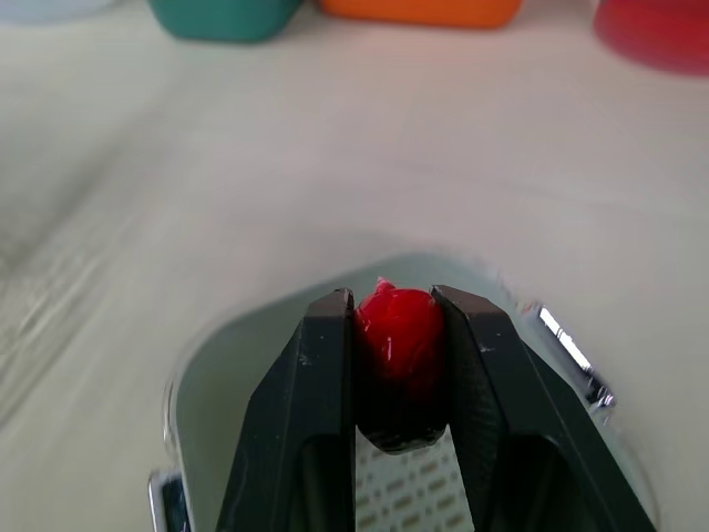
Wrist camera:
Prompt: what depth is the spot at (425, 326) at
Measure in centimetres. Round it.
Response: 8 centimetres.

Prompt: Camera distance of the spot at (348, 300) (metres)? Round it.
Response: 0.08 metres.

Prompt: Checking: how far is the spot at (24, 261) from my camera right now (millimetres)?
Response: 306 millimetres.

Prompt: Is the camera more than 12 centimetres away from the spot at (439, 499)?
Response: Yes.

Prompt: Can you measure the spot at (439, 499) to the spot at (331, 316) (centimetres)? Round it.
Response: 16 centimetres.

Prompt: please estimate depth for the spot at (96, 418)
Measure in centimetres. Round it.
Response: 24 centimetres.

